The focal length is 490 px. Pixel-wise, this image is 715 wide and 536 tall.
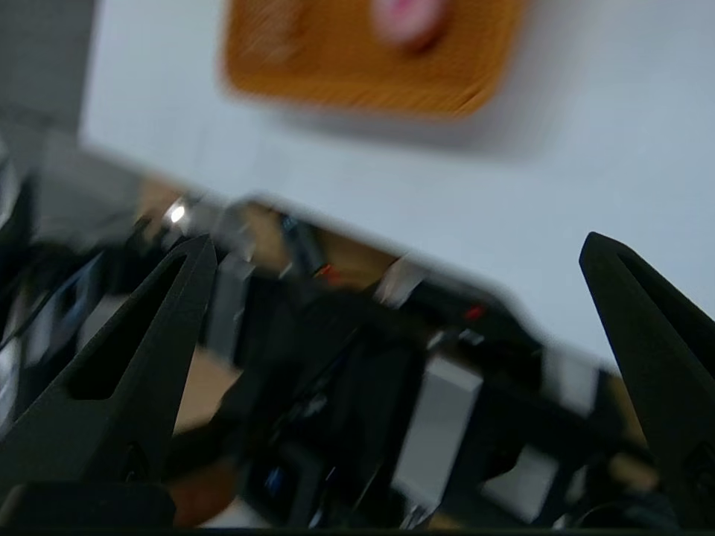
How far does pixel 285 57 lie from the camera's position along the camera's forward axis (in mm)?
532

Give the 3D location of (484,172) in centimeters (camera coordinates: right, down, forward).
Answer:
(11.5, -8.7, 45.0)

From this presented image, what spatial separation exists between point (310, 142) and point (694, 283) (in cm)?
37.4

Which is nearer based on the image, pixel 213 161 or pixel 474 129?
pixel 474 129

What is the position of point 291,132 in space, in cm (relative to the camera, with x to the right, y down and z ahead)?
(-7.4, -14.9, 53.3)

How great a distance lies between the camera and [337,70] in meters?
0.52

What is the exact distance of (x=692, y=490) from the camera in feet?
0.29

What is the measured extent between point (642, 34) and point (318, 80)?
298mm

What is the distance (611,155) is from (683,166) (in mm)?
52

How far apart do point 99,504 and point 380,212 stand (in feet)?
1.46

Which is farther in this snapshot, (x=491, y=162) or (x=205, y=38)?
(x=205, y=38)

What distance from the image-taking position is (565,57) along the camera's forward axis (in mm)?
418

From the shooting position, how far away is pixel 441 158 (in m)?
0.46

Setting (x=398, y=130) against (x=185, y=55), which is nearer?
(x=398, y=130)

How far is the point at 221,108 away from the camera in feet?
1.95

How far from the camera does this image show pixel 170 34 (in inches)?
24.60

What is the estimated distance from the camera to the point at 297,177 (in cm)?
52.8

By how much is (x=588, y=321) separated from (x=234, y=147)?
1.409ft

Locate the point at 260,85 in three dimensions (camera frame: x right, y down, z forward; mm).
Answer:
(-106, -199, 520)

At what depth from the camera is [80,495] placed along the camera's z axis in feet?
0.19

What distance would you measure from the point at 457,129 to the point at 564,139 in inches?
3.64
